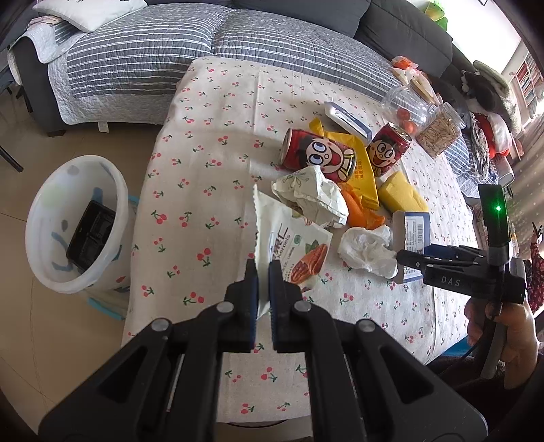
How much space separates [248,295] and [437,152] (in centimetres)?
61.2

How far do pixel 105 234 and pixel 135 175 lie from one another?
32.8 centimetres

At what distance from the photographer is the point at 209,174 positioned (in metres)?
0.231

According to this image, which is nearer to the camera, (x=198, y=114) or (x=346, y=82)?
(x=198, y=114)

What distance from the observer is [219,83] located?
1.041 ft

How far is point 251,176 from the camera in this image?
0.241m

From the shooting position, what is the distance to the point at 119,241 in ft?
0.616

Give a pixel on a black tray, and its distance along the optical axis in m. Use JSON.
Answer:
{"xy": [91, 238], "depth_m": 0.276}

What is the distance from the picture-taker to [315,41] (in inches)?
16.57

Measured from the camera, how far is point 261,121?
0.290 meters

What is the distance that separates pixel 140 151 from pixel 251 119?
0.490m

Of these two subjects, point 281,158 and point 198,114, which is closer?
point 281,158

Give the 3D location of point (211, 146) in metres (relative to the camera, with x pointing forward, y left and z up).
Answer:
(0.249, 0.065, 0.085)

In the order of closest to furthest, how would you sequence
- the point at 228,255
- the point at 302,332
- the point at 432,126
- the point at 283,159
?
the point at 302,332 → the point at 228,255 → the point at 283,159 → the point at 432,126

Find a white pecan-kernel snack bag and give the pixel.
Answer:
[292, 248]

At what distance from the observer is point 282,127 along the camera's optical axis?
29.5 centimetres

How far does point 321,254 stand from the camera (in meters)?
0.168

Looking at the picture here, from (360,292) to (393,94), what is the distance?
46.3 centimetres

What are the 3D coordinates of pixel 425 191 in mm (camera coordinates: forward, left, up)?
(332, -332, 46)
